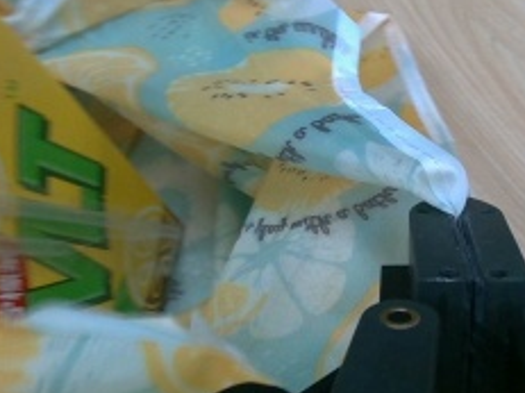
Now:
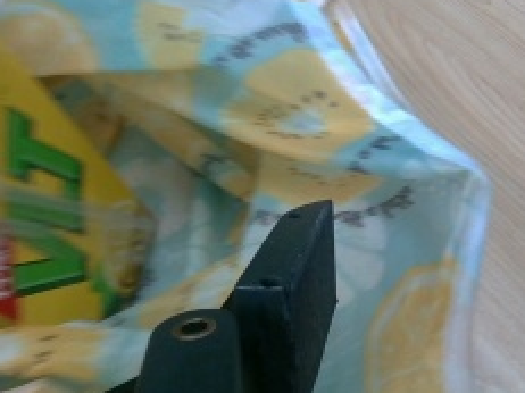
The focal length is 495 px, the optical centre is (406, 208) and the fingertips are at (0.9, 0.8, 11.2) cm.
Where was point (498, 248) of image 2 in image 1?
out of view
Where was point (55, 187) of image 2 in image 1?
[75, 196]
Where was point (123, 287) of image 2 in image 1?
[149, 303]
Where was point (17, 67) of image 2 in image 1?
[30, 57]
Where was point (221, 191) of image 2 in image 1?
[246, 199]
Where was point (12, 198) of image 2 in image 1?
[26, 213]
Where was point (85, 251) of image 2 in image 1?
[108, 267]
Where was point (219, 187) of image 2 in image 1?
[244, 194]
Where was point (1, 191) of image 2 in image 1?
[13, 206]
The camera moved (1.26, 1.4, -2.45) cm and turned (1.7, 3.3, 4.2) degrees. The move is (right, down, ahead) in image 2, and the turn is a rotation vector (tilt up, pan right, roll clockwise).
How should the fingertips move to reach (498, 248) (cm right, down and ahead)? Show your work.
Match in image 1: out of view, so can't triangulate
Depth ≈ 20.4 cm
Right of the camera = (x - centre x) * depth / focal length = (498 - 406) * 20.4 / 495 = 3.8 cm
Down from the camera = (y - centre y) * depth / focal length = (248 - 208) * 20.4 / 495 = 1.6 cm
Offset = (right, down, depth) - fingertips = (3.8, 1.6, 20.4) - (0.9, 0.8, 11.2) = (2.9, 0.8, 9.2) cm
Between the fingers? no
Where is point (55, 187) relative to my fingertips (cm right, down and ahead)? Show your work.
Match in image 1: (75, 196)
Lens distortion: small
Corrected for the turn = (75, 196) rotated by (-1.7, -3.3, -4.2) degrees = (32, 237)
Shift in y = 237 - 187 = 50 px
Pixels from centre = 237 - 208 = 29 px
Depth = (focal length * move down - pixels from centre * move ahead) / shift = (495 * 1.4 - 29 * (-2.45)) / 50 = (693 - (-71.05)) / 50 = 764.05 / 50 = 15.3 cm
Right of the camera ≈ -11.0 cm
Down from the camera ≈ -0.6 cm
Offset = (right, down, depth) - fingertips = (-11.0, -0.6, 15.3) - (0.9, 0.8, 11.2) = (-11.9, -1.4, 4.1) cm
Between the fingers? no
